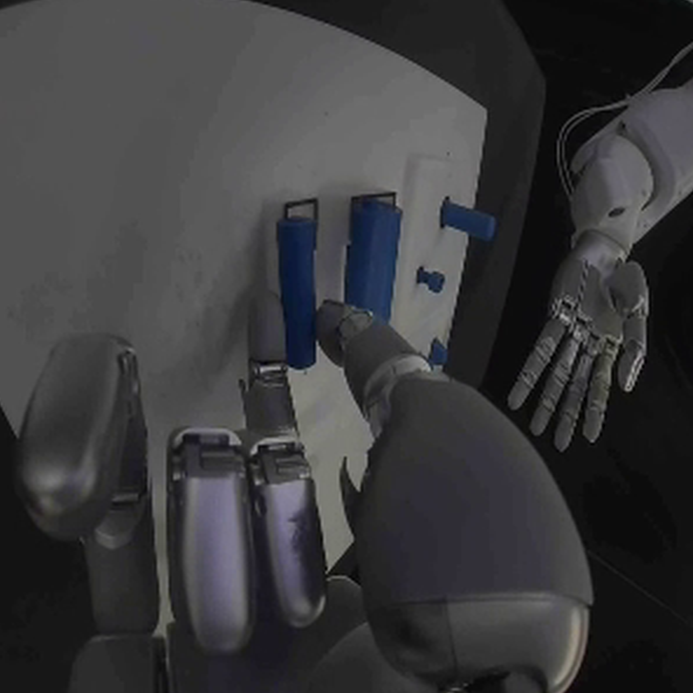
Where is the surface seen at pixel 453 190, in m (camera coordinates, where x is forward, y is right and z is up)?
(0.262, 0.094, 0.111)

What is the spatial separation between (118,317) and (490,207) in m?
0.409

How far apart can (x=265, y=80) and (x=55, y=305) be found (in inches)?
3.93

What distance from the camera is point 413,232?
22.6 cm

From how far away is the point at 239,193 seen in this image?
115 millimetres

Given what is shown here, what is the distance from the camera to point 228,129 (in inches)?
4.06

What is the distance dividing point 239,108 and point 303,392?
4.86 inches

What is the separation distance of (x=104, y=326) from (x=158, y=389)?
0.099 ft

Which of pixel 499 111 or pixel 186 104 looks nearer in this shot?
pixel 186 104

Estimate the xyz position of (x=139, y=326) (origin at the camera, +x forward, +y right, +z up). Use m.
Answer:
(0.097, -0.073, 0.007)

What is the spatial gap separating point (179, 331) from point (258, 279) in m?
0.039

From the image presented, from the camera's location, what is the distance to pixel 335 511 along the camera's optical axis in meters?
0.274

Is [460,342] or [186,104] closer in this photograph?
[186,104]

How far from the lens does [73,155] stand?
65 mm

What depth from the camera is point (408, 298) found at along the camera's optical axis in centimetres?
25.2

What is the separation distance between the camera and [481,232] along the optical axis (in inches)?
8.72

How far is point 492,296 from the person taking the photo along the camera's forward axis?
1.684ft

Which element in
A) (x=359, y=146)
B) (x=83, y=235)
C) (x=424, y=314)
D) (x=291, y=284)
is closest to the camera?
(x=83, y=235)

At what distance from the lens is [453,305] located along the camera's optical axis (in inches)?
13.76

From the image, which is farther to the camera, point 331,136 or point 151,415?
point 331,136

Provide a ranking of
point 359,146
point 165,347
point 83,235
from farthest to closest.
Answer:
point 359,146 > point 165,347 > point 83,235

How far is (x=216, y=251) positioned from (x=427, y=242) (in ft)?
0.591

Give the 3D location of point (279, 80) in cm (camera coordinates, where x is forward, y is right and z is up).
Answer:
(11.3, -2.6, 8.9)
